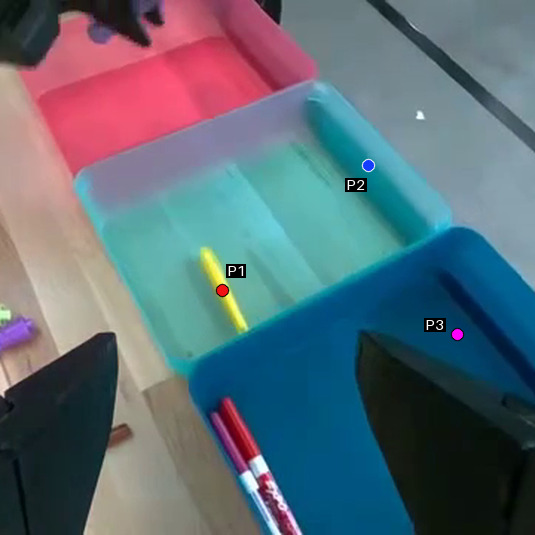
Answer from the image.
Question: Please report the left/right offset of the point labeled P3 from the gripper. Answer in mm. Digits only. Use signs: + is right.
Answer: 200

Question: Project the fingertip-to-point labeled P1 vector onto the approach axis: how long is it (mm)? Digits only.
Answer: 271

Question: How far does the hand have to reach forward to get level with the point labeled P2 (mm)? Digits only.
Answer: 352

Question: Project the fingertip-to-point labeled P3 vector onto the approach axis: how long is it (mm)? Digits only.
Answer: 253

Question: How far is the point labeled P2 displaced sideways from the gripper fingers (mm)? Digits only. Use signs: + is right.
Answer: 144

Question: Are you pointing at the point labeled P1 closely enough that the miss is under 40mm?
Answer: no

